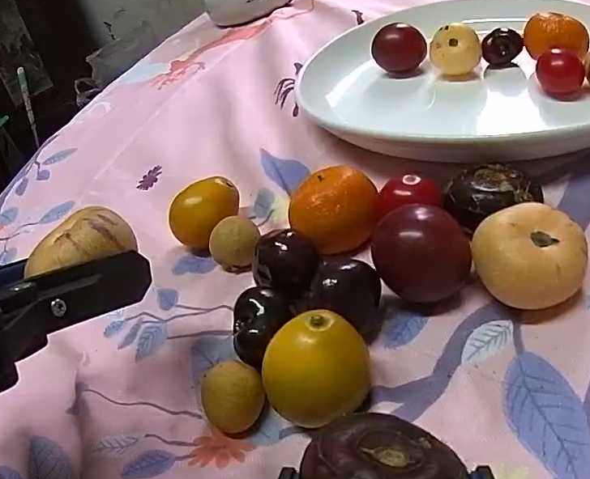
<question>From this vantage point, how far off is point (570, 387)? [cm] Roughly is fine.</question>
<answer>15 centimetres</answer>
<question>Is point (191, 166) or point (58, 414) the nearer one?</question>
<answer>point (58, 414)</answer>
<question>Camera distance of point (231, 348)? [cm] Roughly is fine.</question>
<answer>22 centimetres</answer>
